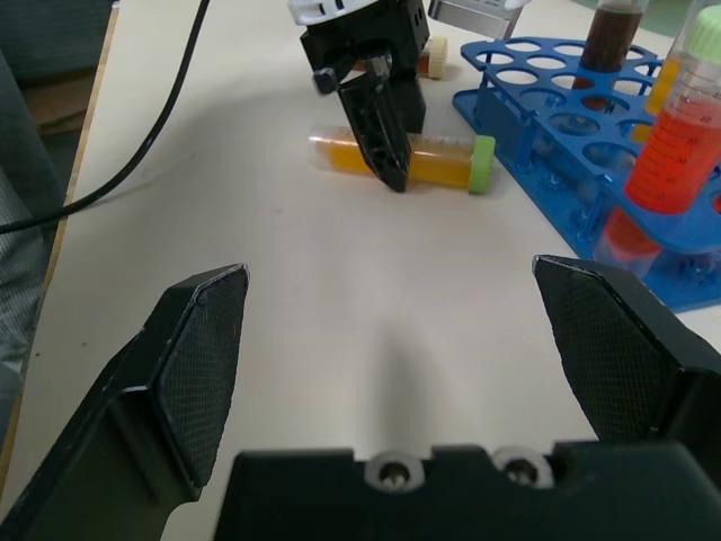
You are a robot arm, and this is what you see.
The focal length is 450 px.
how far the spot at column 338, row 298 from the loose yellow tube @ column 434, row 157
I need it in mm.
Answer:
108 mm or so.
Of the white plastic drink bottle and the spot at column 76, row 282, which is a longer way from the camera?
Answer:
I don't see any white plastic drink bottle in this image.
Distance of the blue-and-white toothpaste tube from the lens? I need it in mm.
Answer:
I don't see a blue-and-white toothpaste tube.
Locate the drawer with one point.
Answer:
I don't see the drawer anywhere in the frame.
